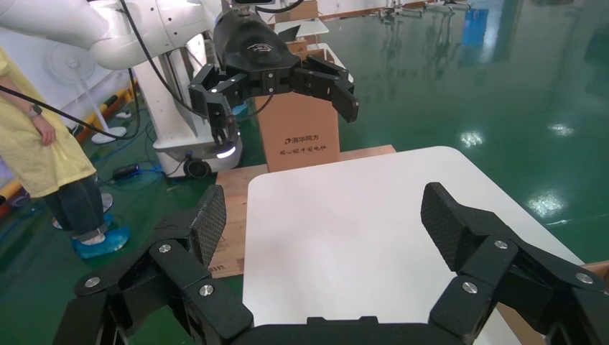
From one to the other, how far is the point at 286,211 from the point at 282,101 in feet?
1.81

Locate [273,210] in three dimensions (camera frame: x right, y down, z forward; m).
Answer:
(-0.061, 0.064, 0.588)

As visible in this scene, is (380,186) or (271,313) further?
(380,186)

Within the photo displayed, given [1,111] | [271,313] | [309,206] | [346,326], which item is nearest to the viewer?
[346,326]

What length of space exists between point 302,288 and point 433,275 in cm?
19.0

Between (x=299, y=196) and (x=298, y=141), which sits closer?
(x=299, y=196)

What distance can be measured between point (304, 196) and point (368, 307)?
0.26 meters

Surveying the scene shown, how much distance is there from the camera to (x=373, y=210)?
57.3cm

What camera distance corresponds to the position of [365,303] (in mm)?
418

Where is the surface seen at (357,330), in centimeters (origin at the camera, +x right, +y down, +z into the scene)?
(1.1, 3.3, 6.7)

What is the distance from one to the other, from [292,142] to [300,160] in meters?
0.08

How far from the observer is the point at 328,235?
52.7 centimetres

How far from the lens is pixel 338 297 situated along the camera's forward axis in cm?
42.8

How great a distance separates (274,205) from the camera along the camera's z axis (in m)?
0.60

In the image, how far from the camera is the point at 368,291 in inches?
17.12

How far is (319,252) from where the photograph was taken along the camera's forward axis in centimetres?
49.6

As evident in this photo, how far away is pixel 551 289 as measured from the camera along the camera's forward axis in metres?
0.09

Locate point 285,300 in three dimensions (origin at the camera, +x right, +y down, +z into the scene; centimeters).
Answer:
(-2.9, 17.0, 42.9)

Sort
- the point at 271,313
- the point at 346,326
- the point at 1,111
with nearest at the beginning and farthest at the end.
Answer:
the point at 346,326
the point at 271,313
the point at 1,111

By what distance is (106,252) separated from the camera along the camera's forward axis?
1.43 metres

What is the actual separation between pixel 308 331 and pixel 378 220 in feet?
1.65

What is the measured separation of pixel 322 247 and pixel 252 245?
0.378 ft
